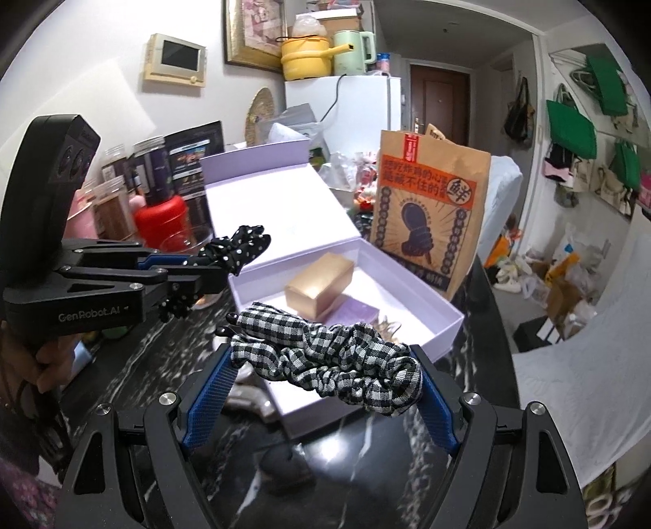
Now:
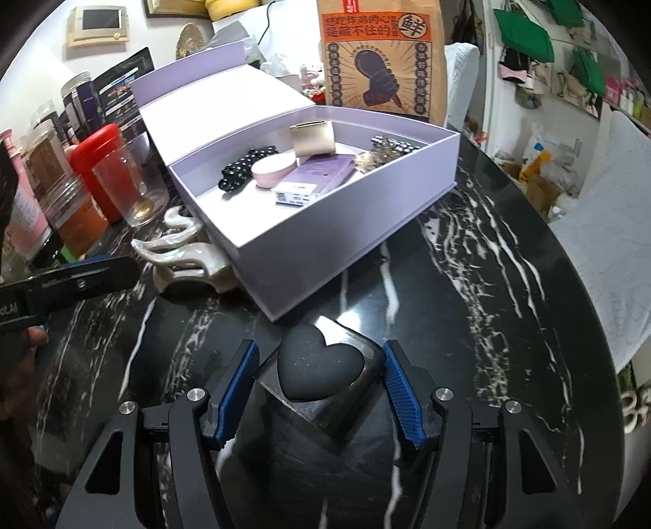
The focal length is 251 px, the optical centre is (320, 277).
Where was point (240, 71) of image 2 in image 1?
[301, 172]
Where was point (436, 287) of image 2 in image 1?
[398, 440]
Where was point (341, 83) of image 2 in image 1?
[386, 227]
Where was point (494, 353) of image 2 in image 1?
[418, 488]
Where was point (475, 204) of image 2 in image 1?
[458, 372]
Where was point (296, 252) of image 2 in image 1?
[315, 413]
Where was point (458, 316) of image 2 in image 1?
[404, 461]
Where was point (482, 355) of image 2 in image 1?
[409, 488]
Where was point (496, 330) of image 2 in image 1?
[426, 474]
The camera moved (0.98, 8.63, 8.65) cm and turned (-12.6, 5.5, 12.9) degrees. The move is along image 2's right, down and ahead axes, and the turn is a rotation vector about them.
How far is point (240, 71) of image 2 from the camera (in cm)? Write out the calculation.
In image 1: (301, 172)
Lens distortion: too large to triangulate
Depth ≈ 32.0 cm
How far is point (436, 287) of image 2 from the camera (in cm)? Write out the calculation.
In image 1: (398, 440)
Lens distortion: too large to triangulate
Depth ≈ 14.6 cm
